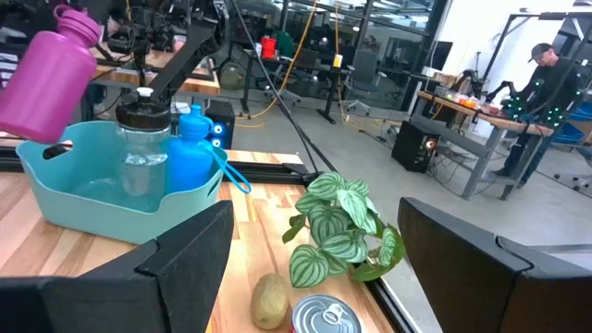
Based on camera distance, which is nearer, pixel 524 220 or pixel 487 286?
pixel 487 286

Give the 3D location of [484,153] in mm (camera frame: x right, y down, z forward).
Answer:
(1832, -132, 2877)

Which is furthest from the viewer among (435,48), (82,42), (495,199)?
(435,48)

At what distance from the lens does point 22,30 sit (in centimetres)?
142.4

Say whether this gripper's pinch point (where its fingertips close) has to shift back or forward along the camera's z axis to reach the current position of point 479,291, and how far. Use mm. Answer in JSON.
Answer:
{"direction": "back", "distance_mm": 41}

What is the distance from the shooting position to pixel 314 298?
0.40 m

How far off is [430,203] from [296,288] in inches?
103.77

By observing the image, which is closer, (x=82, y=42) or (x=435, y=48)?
(x=82, y=42)

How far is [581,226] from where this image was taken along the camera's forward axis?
9.587ft

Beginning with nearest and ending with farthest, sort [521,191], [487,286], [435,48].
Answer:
[487,286] → [521,191] → [435,48]

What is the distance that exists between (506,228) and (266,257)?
2.86 m

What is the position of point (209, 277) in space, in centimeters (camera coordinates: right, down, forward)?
(-2.3, 3.0, 8.2)

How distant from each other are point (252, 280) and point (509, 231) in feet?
9.35

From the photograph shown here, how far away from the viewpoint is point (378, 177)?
10.038 ft

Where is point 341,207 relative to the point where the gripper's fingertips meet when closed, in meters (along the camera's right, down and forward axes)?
(0.060, 0.042, 0.340)

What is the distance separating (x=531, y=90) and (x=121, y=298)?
143.71 inches

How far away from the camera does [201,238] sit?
7.6cm

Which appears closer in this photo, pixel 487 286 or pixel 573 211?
pixel 487 286

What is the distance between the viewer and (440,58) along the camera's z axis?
4.49 metres

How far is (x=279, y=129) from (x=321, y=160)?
0.86 m

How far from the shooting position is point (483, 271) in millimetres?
66

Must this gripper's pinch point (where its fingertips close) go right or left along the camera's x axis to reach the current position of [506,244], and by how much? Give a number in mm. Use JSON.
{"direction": "right", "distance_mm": 39}

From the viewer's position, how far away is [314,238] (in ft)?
1.48

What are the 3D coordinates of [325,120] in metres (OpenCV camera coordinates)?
(0.476, -0.710, 4.644)

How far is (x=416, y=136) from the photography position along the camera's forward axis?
3.34 metres

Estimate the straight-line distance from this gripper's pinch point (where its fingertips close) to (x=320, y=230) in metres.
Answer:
0.35

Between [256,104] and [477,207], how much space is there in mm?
3094
